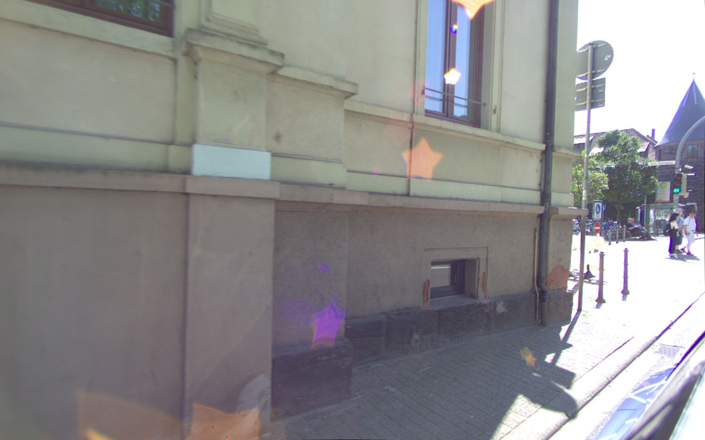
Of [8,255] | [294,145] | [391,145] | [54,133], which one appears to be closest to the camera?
[8,255]

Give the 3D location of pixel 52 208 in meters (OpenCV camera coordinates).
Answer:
(-1.44, -0.03, 1.77)

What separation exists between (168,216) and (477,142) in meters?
3.45

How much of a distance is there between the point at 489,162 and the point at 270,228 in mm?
2993

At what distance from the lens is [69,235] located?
181cm

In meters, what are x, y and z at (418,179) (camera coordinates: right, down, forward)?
(0.73, -0.36, 3.78)

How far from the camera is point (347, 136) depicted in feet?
11.2

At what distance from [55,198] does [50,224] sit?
0.13m

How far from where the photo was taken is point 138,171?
204 centimetres

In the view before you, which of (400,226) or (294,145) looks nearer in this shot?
(294,145)

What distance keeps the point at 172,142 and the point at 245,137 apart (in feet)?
1.41

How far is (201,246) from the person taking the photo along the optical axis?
2123 mm

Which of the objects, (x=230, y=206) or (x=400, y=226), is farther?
(x=400, y=226)

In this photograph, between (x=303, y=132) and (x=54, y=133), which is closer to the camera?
(x=54, y=133)

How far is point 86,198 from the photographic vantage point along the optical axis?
1.85 m

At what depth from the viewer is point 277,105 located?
8.42 ft

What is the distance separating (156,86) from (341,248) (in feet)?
6.14

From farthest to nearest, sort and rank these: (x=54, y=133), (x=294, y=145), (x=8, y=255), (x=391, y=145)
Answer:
(x=391, y=145)
(x=294, y=145)
(x=54, y=133)
(x=8, y=255)

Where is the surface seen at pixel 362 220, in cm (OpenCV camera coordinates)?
(14, 4, 343)

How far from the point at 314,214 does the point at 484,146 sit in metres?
2.59

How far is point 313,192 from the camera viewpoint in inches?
101

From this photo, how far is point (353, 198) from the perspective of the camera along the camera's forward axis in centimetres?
322

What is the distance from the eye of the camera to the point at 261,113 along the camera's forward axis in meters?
2.50
